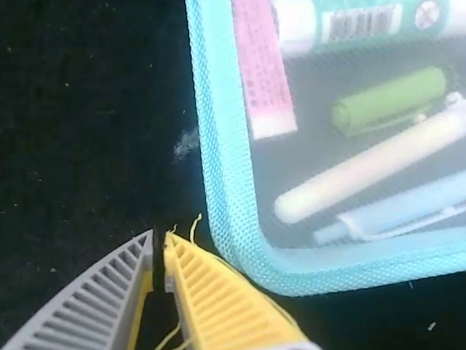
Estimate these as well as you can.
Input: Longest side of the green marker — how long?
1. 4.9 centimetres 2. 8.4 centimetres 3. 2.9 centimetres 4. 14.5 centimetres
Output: 1.
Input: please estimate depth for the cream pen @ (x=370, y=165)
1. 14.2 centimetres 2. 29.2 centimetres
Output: 1.
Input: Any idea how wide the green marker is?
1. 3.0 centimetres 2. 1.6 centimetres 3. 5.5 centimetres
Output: 2.
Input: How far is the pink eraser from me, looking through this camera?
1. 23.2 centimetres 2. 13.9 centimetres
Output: 2.
